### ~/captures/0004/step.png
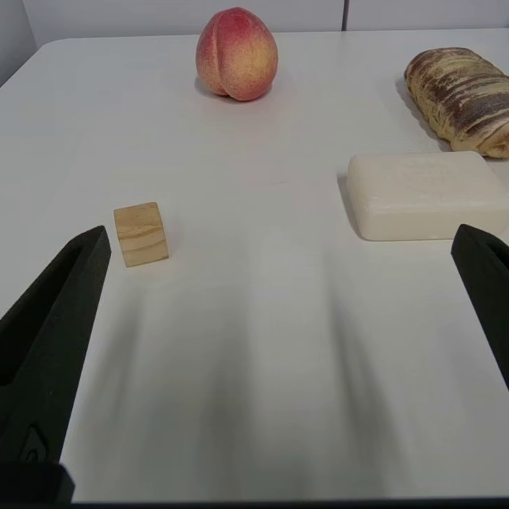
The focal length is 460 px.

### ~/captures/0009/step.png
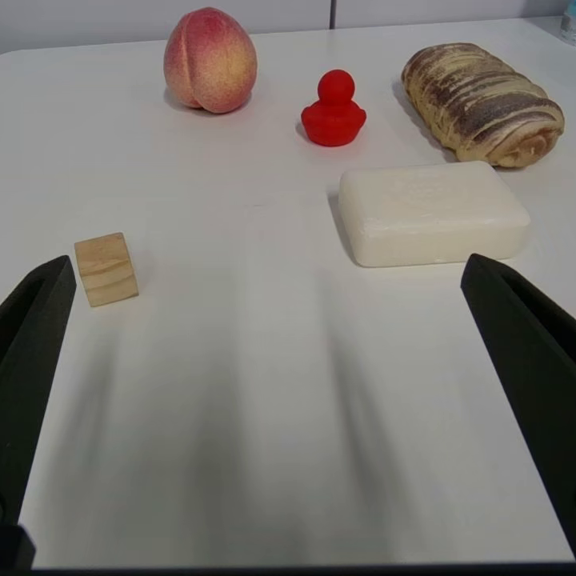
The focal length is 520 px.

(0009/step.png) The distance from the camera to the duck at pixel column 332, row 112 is 14 inches.
